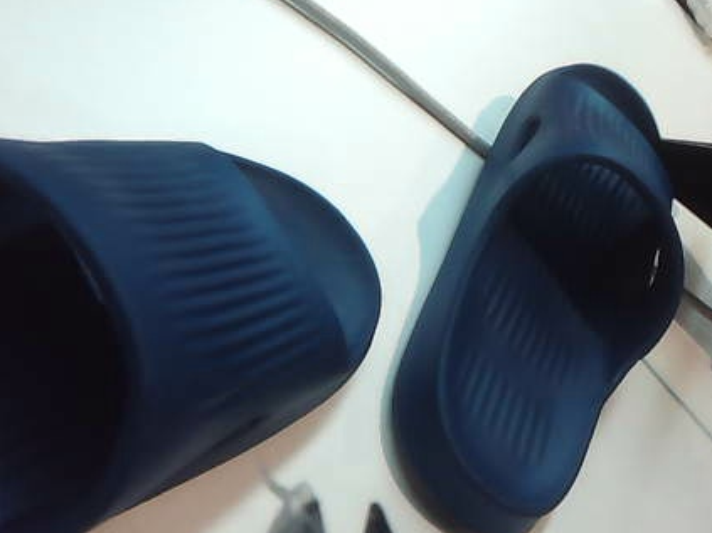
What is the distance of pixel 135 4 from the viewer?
1.077ft

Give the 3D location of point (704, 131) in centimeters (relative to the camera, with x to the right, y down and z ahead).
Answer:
(29.4, -11.3, 62.2)

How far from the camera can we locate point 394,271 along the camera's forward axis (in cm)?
34.7

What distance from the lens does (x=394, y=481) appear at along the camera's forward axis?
0.978 ft

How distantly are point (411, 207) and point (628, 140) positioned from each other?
121 millimetres

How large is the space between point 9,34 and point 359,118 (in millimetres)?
158

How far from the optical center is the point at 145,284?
0.612 ft

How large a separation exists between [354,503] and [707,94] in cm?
55.3

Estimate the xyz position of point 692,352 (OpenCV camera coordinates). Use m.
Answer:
(0.207, 0.053, 0.461)

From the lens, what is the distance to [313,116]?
361mm

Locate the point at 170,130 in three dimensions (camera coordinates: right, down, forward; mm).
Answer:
(-74, -55, 311)

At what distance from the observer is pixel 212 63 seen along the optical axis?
1.112 feet

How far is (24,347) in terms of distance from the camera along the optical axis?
0.23m

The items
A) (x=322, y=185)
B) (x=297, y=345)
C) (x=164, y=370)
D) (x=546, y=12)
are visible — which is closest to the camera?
(x=164, y=370)

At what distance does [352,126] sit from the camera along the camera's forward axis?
0.38 m

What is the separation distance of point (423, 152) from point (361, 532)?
0.648 feet

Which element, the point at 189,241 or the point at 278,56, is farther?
the point at 278,56

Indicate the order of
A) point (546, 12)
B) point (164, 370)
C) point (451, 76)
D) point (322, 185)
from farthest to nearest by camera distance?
point (546, 12)
point (451, 76)
point (322, 185)
point (164, 370)

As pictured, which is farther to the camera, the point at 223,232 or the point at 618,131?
the point at 618,131

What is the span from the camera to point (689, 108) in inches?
24.74

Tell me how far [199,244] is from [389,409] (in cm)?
13.0

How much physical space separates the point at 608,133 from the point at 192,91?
0.660 ft

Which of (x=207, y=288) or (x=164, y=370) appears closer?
(x=164, y=370)
